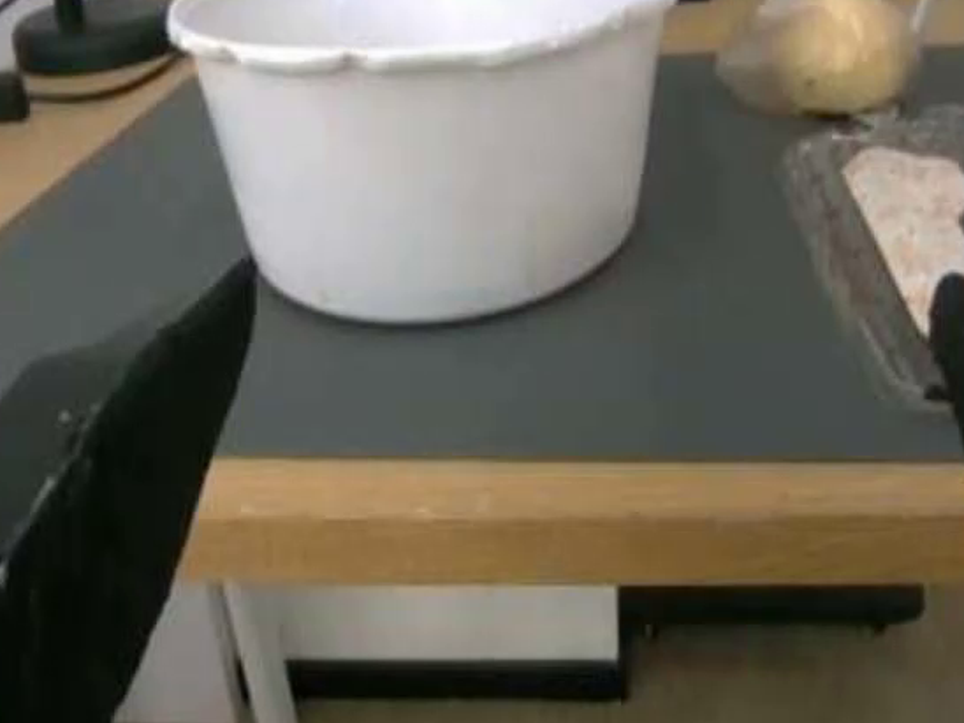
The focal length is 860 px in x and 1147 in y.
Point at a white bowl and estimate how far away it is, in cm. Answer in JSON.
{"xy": [428, 95], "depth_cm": 28.3}
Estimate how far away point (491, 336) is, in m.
0.33
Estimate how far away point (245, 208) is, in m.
0.34
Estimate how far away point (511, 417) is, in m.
0.29
